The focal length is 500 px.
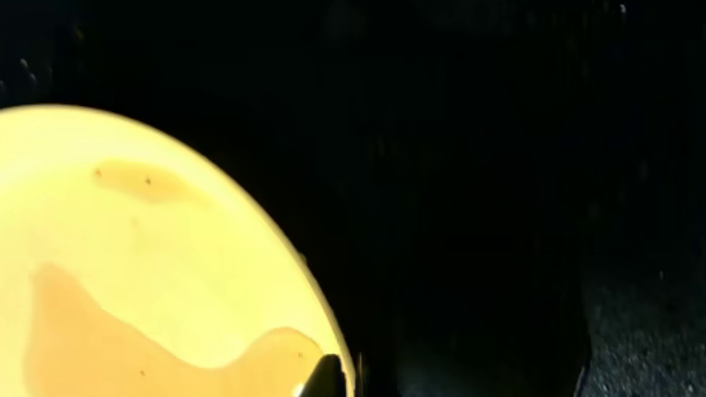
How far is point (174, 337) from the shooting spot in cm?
15.0

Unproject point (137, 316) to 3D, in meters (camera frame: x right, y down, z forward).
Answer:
(-0.067, 0.037, 0.153)

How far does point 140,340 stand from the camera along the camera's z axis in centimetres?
15.3

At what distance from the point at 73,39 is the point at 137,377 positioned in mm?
108

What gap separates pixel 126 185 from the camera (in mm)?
152

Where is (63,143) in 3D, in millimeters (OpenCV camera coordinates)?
(-89, -17, 152)

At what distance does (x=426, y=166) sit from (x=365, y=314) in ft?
0.14

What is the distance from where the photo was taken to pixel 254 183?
0.14 meters

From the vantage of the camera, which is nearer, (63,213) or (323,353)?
(323,353)

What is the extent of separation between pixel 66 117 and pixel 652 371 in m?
0.17

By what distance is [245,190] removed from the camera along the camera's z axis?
0.14m

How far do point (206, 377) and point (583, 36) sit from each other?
0.455ft

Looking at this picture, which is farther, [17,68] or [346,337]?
[17,68]

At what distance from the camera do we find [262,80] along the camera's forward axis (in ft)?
0.47

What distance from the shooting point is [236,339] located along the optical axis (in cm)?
14.5

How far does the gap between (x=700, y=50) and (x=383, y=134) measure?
0.08 meters

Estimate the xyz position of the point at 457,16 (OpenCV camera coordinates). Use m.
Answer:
(0.026, -0.046, 0.129)

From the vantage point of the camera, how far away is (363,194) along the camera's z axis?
0.14m

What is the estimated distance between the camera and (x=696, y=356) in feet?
0.39

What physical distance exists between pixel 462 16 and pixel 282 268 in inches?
3.25

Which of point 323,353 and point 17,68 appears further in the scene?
point 17,68
